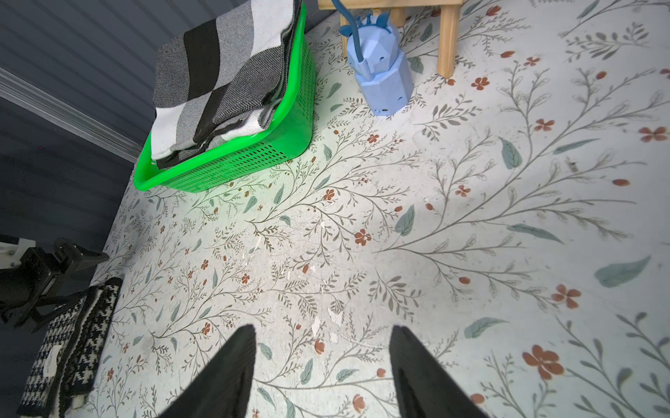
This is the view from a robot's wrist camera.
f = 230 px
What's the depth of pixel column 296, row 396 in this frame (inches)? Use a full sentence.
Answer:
The distance from the camera to pixel column 296, row 396 is 10 in.
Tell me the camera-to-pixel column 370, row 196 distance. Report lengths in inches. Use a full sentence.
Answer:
The z-distance from the camera to pixel column 370, row 196 is 11 in.
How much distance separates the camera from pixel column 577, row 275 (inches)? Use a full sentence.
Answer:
The depth of pixel column 577, row 275 is 7 in.
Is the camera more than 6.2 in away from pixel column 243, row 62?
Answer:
Yes.
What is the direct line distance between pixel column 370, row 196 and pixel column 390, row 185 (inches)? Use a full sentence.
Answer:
As the crow flies, pixel column 370, row 196 to pixel column 390, row 185 is 1 in.
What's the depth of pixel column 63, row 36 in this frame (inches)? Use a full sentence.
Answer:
The distance between the lens and pixel column 63, row 36 is 20 in.
